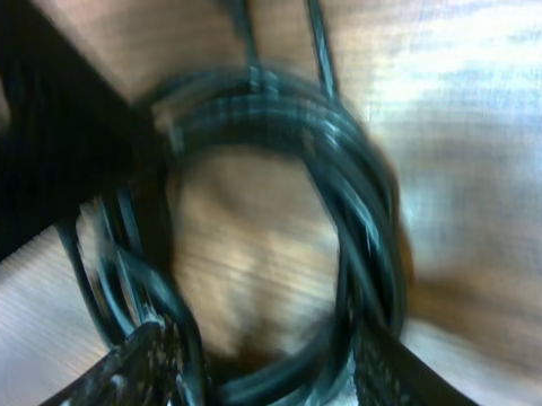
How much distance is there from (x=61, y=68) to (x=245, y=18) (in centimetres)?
7.7

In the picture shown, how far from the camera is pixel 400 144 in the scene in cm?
10.8

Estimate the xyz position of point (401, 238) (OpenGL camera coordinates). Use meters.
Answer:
(0.039, -0.011, -0.109)

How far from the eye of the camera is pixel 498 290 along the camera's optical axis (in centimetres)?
9.9

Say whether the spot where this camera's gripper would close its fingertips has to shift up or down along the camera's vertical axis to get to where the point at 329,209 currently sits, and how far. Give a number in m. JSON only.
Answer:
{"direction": "up", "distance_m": 0.032}

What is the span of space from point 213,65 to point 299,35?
3.4cm

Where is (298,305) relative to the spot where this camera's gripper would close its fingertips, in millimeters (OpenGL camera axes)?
(10, 0, -30)

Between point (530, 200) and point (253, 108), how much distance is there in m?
0.085

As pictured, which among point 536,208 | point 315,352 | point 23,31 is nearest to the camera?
point 23,31

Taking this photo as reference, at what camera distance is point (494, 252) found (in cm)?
9.9

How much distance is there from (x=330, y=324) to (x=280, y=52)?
0.092m

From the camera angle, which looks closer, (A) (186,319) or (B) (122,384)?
(B) (122,384)

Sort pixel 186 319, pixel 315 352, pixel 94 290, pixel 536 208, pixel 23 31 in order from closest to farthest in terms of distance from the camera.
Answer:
pixel 23 31 < pixel 536 208 < pixel 315 352 < pixel 186 319 < pixel 94 290

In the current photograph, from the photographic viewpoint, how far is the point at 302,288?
0.409 feet

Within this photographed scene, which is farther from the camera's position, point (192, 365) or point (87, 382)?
point (192, 365)

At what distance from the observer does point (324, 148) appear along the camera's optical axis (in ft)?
0.369

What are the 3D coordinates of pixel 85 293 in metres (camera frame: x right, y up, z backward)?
(-0.086, -0.042, -0.169)

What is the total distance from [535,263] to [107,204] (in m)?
0.139

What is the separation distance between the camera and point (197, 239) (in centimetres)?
14.3

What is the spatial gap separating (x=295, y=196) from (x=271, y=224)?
1.3 cm

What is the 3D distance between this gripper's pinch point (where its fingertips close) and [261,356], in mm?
44

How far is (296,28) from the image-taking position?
0.396 feet

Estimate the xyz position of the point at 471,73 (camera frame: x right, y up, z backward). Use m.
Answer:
(0.055, 0.035, -0.099)

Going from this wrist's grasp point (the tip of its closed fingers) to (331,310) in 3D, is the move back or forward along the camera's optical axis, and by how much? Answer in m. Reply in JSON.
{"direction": "forward", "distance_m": 0.025}

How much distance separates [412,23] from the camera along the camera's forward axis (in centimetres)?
10.5

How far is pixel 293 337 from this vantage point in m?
0.127

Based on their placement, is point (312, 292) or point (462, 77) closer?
point (462, 77)
